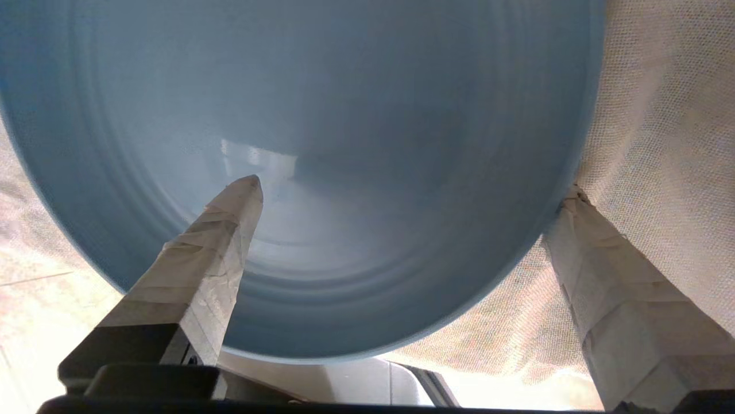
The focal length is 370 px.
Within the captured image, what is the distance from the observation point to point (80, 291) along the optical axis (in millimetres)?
812
